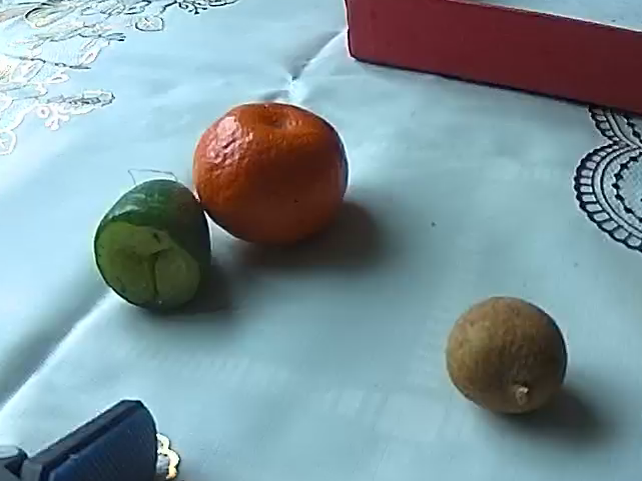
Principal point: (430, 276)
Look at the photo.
Give the orange mandarin's coordinates in the camera frame, in metres, with axes x right, y down, z forward.
=> (-0.036, -0.016, 0.202)
